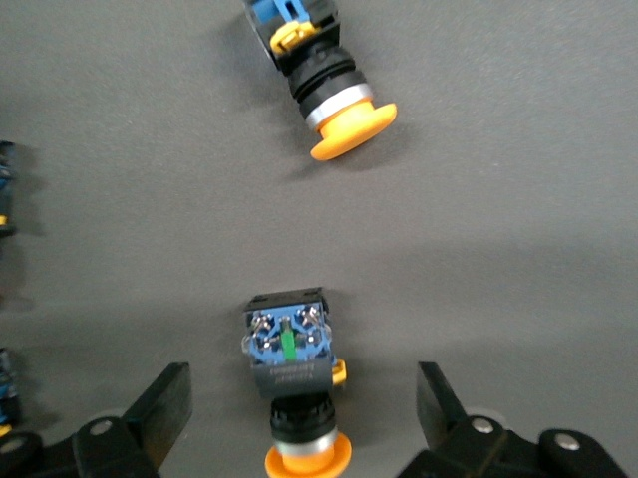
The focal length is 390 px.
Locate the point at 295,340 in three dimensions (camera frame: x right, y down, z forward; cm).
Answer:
(-1.1, 4.1, 15.9)

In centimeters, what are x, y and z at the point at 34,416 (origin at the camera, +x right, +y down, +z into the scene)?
(-14.3, 8.8, 19.0)

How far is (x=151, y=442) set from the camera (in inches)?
4.64

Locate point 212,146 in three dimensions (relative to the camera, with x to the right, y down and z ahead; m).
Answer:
(-0.050, -0.043, 0.176)

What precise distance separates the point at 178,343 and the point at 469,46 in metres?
0.193

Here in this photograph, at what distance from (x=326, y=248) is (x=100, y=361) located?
124 mm

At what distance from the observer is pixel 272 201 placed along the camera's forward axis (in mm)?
179

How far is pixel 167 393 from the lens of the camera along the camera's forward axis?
131 mm

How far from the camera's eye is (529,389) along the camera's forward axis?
190 mm

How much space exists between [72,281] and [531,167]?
0.732 ft

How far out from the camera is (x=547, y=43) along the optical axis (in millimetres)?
171

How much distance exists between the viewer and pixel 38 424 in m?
0.191

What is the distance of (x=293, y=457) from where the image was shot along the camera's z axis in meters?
0.164

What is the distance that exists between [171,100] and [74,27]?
0.053m

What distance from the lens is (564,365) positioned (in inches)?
7.41

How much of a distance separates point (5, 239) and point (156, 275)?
73 millimetres

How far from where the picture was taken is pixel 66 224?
18.0 centimetres
